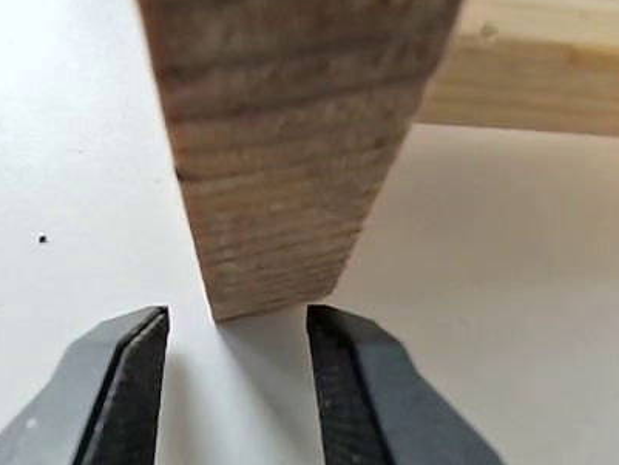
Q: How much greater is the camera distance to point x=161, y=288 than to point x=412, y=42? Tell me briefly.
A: It's 0.059 m farther away.
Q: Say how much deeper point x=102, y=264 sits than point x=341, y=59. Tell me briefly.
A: That's about 0.060 m.
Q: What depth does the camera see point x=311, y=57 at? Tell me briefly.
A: Its depth is about 0.052 m.
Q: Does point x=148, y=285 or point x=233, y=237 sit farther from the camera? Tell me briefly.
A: Point x=148, y=285 is farther.
